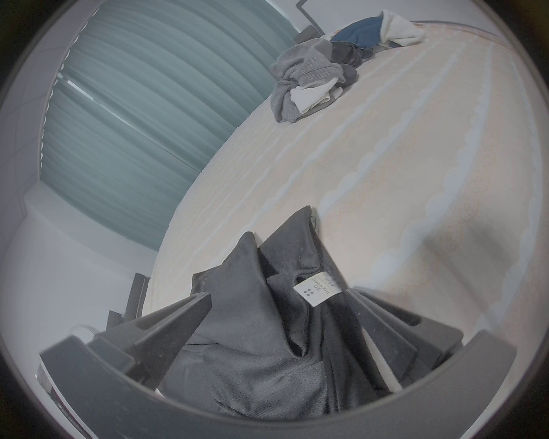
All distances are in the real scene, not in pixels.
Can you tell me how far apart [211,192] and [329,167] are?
437mm

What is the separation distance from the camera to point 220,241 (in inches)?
10.25

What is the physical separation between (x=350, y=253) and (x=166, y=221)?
7.239 ft

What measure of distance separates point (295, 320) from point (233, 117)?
1.56m

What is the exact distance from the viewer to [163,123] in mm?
1043

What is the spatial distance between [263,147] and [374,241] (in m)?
0.33

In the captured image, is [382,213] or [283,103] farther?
[283,103]

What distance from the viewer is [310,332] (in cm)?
8.2

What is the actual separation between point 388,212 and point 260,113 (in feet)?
2.69

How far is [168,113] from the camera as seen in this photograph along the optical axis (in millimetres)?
1004

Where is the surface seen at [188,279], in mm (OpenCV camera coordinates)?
(-197, 137, 297)

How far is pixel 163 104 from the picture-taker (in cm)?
93.5

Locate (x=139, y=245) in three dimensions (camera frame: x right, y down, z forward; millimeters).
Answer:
(-2112, 398, 1800)

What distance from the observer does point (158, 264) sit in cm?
72.0

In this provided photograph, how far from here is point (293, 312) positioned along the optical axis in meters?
0.10

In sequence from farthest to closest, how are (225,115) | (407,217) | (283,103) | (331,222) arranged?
(225,115) → (283,103) → (331,222) → (407,217)

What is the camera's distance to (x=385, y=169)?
11.0 cm

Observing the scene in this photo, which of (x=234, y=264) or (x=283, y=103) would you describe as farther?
(x=283, y=103)

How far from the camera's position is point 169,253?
1.973 feet

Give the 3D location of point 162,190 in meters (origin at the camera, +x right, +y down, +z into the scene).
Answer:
(-1.293, -0.333, 1.452)

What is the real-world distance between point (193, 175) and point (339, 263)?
1.71 m

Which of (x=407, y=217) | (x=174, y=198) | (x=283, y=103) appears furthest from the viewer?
(x=174, y=198)

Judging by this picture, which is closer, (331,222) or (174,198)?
(331,222)
